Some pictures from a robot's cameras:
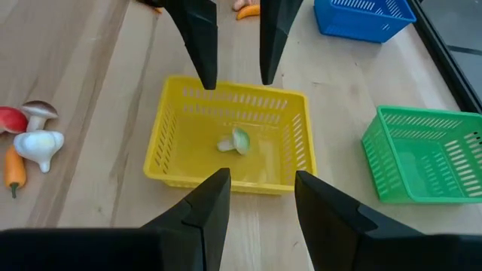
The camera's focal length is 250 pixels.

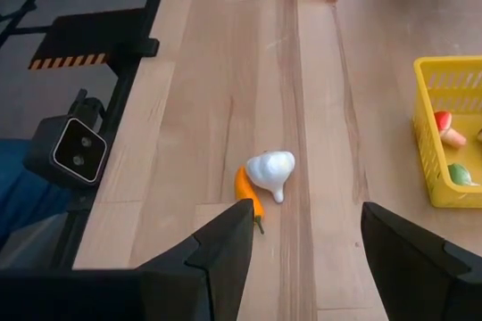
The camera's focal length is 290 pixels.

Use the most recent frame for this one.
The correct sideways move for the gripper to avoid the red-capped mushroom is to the left.
